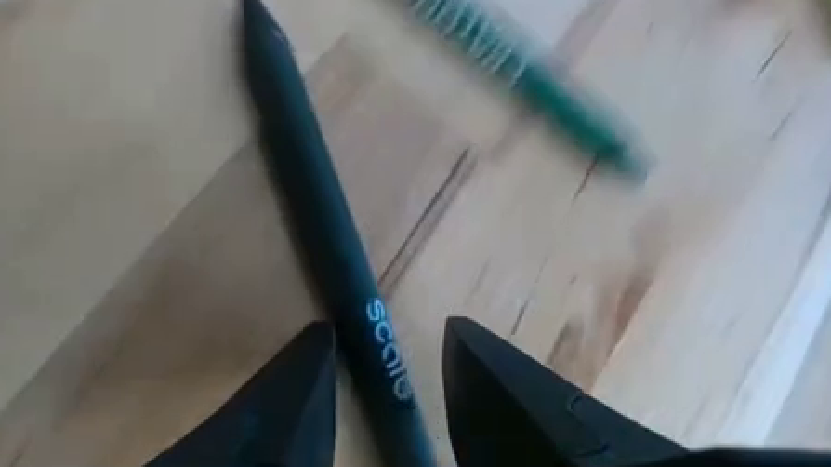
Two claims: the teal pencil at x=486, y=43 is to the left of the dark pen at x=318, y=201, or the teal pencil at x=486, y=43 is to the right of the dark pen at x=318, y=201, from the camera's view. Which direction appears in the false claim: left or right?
Left
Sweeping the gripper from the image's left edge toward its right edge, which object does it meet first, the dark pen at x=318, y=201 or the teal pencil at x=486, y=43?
The dark pen
